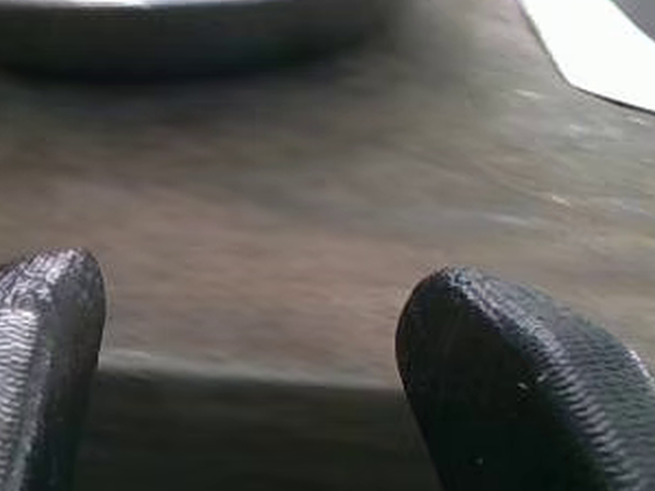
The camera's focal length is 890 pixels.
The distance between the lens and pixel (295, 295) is 5.7 in.
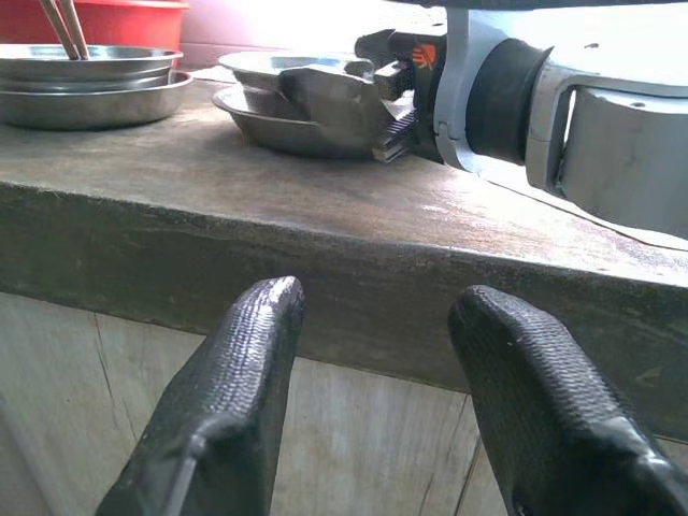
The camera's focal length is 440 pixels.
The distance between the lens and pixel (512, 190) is 10.1 in.
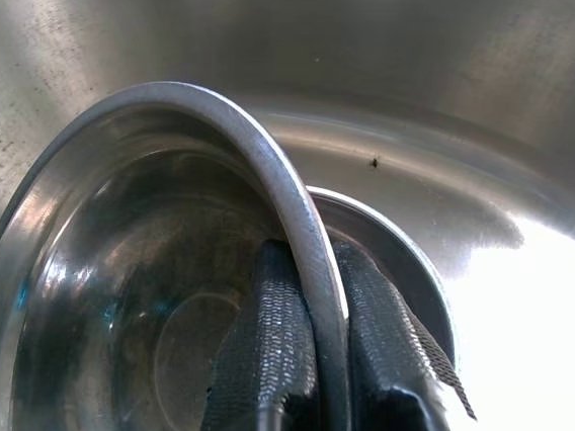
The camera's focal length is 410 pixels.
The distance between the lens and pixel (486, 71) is 10.1 in.
